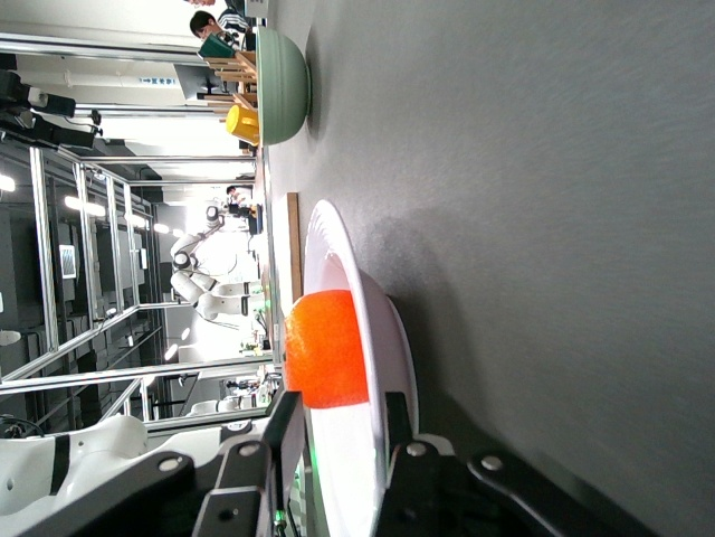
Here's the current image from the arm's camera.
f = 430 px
Ranking the point at column 569, row 498 and the point at column 488, row 52 by distance from the camera, which comes out farther?
the point at column 488, row 52
Please identify which of the point at column 486, row 423 and the point at column 426, row 424 is nearest the camera.
the point at column 486, row 423
Where along the depth axis is the point at column 304, row 401, counting from the camera (centimetres)? Roughly is fine.
21 centimeters
As seen in the photo, which lies farther from the camera: the point at column 442, row 82 or the point at column 582, row 335?
the point at column 442, row 82
In the actual world, the point at column 442, row 82 is how far from the point at column 488, row 52 (centimetres)? Roughly is fine.
3 centimeters
How far is the point at column 426, row 424 located from the point at column 569, row 498 (centimetres)? Roughly is fine.
11 centimeters
